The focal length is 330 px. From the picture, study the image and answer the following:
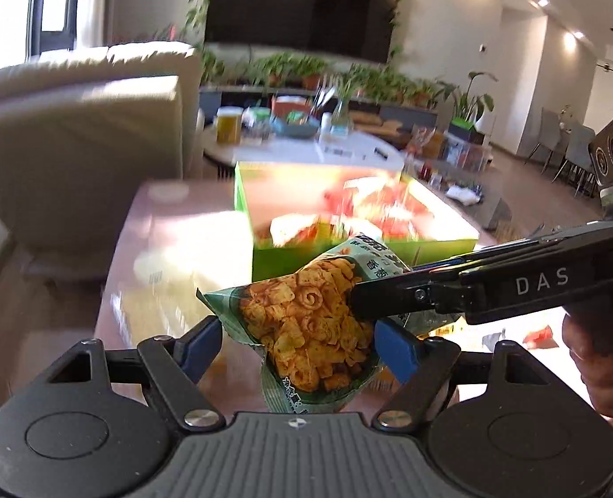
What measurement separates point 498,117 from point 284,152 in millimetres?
3658

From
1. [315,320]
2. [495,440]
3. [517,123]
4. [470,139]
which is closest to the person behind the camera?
[495,440]

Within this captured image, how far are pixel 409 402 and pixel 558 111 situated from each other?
517.3 centimetres

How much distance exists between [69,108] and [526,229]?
2.47 meters

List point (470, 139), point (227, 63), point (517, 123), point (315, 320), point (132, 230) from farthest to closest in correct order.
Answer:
point (517, 123) > point (470, 139) > point (227, 63) > point (132, 230) > point (315, 320)

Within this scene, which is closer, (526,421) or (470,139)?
(526,421)

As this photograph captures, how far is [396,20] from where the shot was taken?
2.32m

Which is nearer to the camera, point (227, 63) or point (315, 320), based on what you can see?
point (315, 320)

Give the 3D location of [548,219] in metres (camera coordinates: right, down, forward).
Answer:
(2.008, -0.233, 2.190)

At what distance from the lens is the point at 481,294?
4.38 inches

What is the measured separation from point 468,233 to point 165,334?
0.35 metres

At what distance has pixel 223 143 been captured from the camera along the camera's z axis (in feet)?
3.37

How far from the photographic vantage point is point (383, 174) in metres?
0.51

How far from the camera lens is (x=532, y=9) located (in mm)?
2523

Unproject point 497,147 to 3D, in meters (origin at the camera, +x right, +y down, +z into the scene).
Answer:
(2.588, -1.365, 3.786)

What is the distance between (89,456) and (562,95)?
529.3 centimetres

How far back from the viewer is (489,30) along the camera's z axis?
2565 mm

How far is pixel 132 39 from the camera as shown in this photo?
182.9cm

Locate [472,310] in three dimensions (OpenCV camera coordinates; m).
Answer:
(0.063, 0.023, 0.113)

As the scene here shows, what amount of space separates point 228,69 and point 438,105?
1.95 meters

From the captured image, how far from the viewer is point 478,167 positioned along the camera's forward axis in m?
2.71

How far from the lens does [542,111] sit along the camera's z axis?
3113 millimetres

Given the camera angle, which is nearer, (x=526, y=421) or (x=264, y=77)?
(x=526, y=421)
